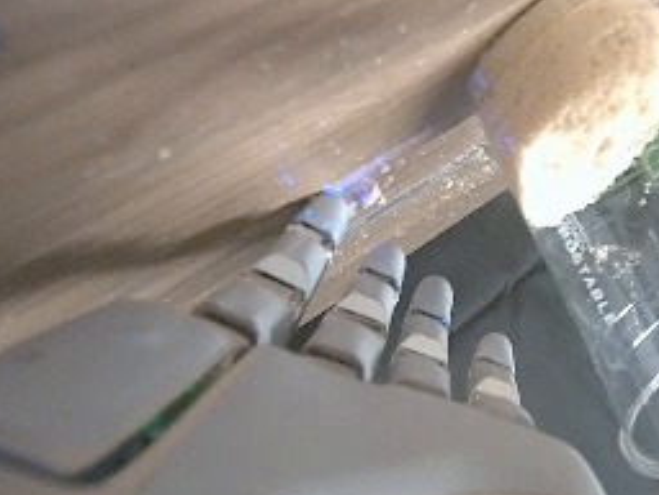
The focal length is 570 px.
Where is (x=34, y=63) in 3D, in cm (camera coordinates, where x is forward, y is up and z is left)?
(8.2, 2.1, 3.3)

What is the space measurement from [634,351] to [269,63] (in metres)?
0.12

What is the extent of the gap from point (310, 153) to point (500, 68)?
2.35 inches

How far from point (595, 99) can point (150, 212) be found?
114mm

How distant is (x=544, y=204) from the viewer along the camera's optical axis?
0.569ft

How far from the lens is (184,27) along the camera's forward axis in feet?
0.29

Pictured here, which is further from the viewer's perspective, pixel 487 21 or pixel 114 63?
pixel 487 21

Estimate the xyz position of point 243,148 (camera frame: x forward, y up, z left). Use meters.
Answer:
(0.136, 0.020, 0.017)

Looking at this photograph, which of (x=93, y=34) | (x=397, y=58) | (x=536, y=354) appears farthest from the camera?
(x=536, y=354)

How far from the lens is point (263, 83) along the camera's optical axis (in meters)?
0.12

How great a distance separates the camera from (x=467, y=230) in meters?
0.57

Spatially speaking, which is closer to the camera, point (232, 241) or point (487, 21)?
point (487, 21)

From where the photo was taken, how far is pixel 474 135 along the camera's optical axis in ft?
0.86

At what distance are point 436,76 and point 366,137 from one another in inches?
1.08

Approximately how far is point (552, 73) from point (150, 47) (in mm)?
106

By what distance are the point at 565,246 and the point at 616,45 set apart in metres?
0.06

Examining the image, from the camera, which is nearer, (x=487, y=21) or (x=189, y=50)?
(x=189, y=50)

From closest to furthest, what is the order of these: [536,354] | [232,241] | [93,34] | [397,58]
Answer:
[93,34] < [397,58] < [232,241] < [536,354]

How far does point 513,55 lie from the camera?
0.517ft

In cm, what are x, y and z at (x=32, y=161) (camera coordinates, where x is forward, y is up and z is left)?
(10.1, 1.2, 4.1)

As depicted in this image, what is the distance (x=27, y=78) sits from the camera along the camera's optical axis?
0.276ft

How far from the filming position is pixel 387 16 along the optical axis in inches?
4.57

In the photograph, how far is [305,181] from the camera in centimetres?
18.2
